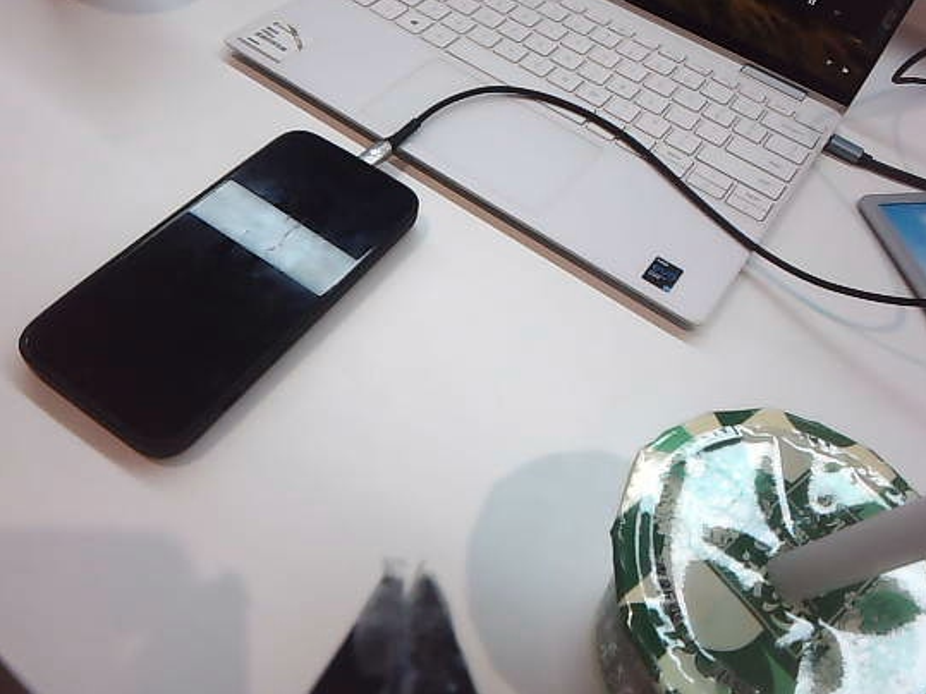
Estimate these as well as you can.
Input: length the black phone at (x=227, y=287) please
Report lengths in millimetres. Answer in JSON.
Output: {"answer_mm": 164}
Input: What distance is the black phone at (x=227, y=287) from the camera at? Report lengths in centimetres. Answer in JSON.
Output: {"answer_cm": 32}
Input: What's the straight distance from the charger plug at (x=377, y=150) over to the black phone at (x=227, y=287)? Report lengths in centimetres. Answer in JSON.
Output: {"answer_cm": 11}
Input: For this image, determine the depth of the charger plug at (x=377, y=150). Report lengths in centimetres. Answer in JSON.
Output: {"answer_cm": 38}
